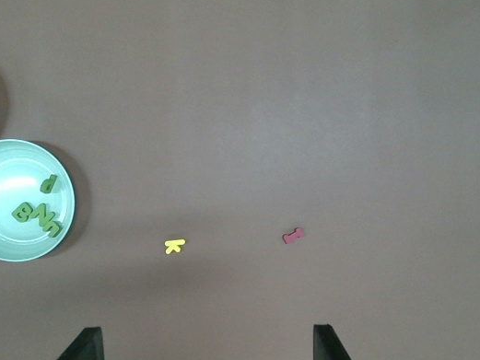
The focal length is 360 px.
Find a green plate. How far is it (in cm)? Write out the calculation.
Pixel: (2, 176)
Opposite edges: (12, 140), (12, 261)
Size in pixels = 261 - 140 = 121 px
True size ≈ 19.6 cm
Distance from the camera = focal length · true size / size in pixels = 360 · 19.6 / 121 = 58.3 cm
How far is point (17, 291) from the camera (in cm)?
60.8
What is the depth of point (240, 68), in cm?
58.3
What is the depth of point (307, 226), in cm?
60.4
